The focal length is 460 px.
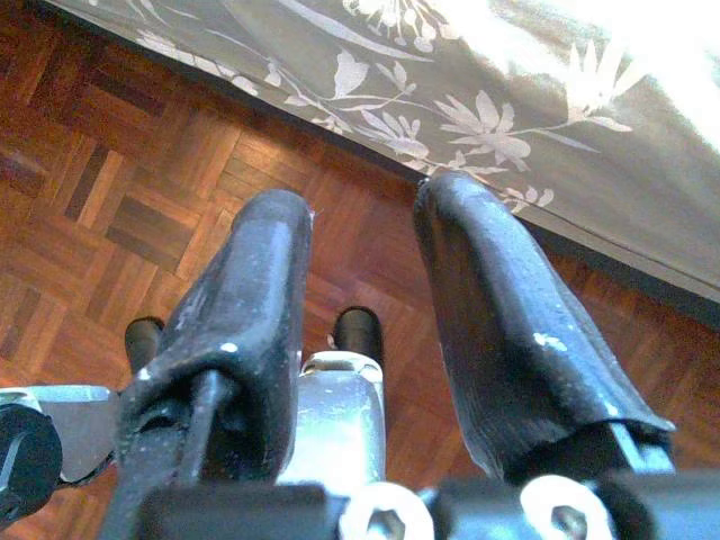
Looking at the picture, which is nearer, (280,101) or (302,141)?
(280,101)

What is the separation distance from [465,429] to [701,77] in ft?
0.96

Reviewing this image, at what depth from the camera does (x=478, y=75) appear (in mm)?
300

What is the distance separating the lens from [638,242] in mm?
394

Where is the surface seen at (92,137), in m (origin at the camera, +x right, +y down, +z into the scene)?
(-0.418, -0.199, 0.714)

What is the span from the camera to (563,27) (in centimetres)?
26.8

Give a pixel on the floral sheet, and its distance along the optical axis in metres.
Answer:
(529, 91), 0.290 metres

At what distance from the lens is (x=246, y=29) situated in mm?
378

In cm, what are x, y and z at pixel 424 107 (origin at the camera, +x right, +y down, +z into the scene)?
(5.5, -12.5, 36.1)

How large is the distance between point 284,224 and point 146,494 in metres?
0.04

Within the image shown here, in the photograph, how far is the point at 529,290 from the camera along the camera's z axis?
2.42 inches

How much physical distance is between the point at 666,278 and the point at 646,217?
10.9 cm

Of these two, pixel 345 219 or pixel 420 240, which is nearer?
pixel 420 240

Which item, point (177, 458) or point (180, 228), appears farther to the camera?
point (180, 228)

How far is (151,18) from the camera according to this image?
1.500 feet

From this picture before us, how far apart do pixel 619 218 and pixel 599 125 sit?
11.6 centimetres

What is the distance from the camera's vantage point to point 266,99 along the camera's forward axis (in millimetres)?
490

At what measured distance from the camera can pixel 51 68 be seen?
716 mm
